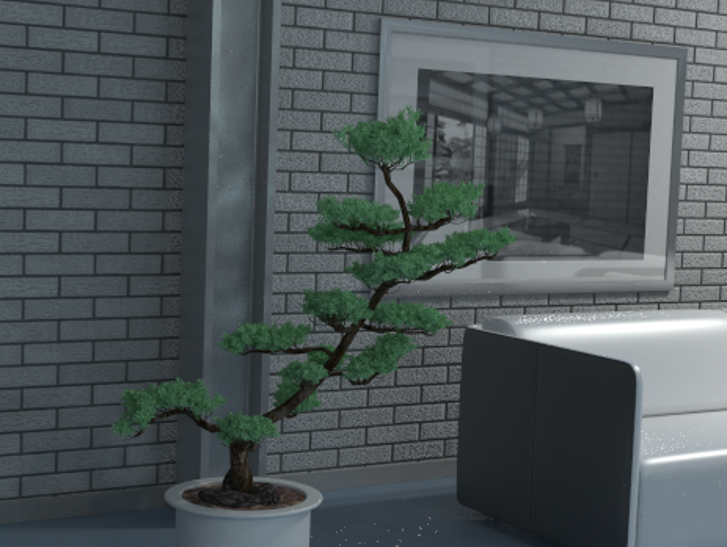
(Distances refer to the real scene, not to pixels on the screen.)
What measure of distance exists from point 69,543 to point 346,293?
1336 millimetres

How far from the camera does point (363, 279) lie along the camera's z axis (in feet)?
12.2

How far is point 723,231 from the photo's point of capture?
6002 millimetres

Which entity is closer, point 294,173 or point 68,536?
point 68,536

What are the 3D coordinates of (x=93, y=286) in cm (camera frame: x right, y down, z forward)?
(-88, 4, 458)

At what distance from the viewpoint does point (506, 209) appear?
17.7 feet

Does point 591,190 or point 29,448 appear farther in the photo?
point 591,190

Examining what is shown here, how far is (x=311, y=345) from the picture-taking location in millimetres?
5017

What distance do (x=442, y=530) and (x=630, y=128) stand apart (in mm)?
1974

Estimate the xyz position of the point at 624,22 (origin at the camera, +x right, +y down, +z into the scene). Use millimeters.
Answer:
(1052, -1010, 5615)

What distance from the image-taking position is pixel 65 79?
4.47 m

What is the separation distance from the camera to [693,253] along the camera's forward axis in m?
5.93

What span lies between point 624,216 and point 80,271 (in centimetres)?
230

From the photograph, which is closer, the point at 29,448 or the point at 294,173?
the point at 29,448

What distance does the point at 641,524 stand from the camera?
4.05 metres

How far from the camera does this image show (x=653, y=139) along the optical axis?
5.73 meters

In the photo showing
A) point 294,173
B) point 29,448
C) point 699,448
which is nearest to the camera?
point 699,448

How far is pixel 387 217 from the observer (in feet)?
12.1

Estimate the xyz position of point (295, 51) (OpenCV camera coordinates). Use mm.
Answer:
(-235, -775, 4878)

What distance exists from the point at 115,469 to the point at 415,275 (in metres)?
1.51

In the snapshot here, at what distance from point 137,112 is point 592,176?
1.94 m

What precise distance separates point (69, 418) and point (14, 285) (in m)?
0.48

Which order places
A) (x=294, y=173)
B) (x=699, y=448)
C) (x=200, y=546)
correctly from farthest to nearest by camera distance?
(x=294, y=173) > (x=699, y=448) > (x=200, y=546)
